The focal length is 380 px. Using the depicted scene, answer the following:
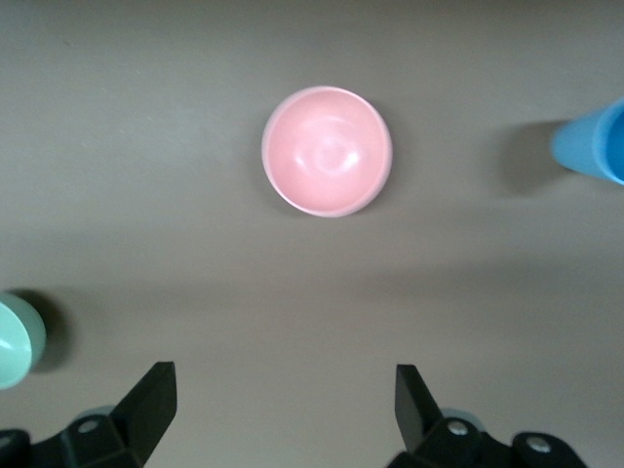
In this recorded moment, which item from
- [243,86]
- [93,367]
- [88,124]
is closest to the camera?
[243,86]

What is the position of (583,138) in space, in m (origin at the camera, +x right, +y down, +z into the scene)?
(0.257, -0.092, 0.357)

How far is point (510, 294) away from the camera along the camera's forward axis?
467mm

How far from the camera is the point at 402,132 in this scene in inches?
17.43

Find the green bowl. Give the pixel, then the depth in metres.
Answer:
(17,341), 0.541 metres

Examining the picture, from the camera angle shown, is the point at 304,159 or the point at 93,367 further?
the point at 93,367

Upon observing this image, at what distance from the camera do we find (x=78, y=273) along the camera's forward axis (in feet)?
1.719

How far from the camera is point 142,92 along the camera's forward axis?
0.465m

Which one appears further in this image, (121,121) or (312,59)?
(121,121)

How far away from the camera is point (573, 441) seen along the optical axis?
0.498 meters

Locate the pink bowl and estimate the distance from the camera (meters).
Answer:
(327, 148), 0.444 meters

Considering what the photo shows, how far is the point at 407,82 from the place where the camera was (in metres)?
0.431

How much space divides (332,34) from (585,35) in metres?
0.273

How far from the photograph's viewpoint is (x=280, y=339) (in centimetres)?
51.1

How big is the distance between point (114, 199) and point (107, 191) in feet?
0.044

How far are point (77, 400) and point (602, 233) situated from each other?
29.70 inches

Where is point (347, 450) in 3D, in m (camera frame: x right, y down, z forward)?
(0.047, 0.308, 0.536)

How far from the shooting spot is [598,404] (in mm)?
484

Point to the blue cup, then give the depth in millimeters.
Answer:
(590, 144), 342 millimeters

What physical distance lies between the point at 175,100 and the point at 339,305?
0.330 meters
